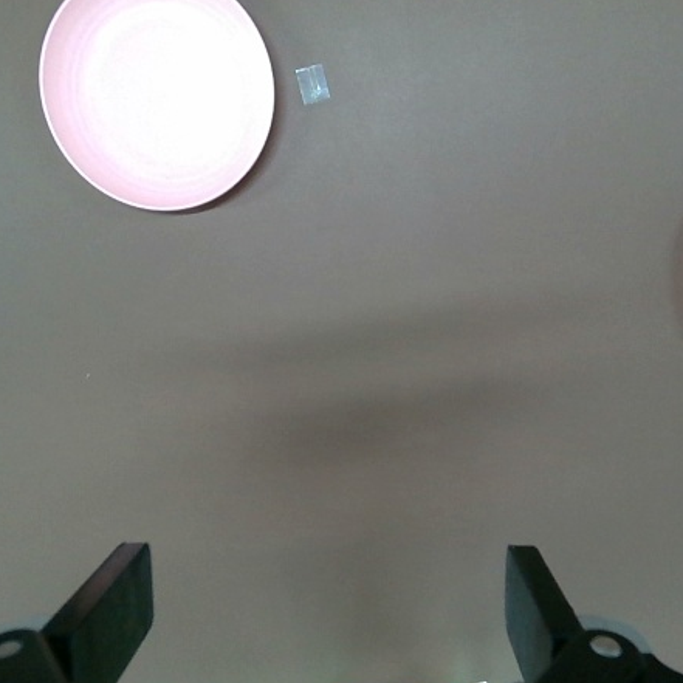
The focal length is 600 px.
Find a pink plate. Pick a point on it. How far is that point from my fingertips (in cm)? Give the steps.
Where the fingertips would meet: at (331, 559), depth ≈ 16.4 cm
Pink plate: at (155, 62), depth ≈ 51.3 cm
Ahead = object depth − fingertip depth = 51.3 − 16.4 = 34.9 cm
Right of the fingertips ≈ -17.3 cm
Down from the fingertips ≈ -29.4 cm
Total distance = √(ahead² + right² + down²) = √(34.9² + (-17.3)² + (-29.4)²) = 48.8 cm
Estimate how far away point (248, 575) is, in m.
0.63
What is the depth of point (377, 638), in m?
0.64
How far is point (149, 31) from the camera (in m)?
0.51
